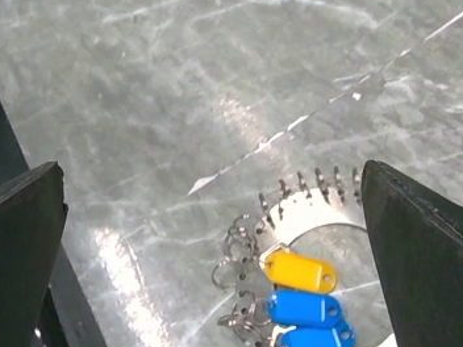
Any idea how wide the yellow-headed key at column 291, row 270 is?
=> ~2.2 centimetres
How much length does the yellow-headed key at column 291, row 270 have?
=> ~4.9 centimetres
